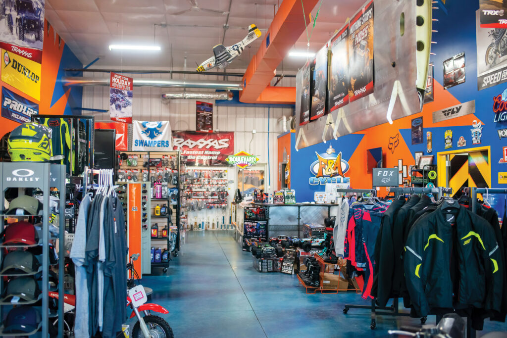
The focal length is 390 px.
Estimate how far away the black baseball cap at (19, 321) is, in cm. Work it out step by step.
Edges: (3, 321), (41, 321)
Physical size ~ 29.8 cm
Apparent size = 41 - 3 = 38 px
Depth = focal length * physical size / apparent size = 390 * 29.8 / 38 = 305.8 cm
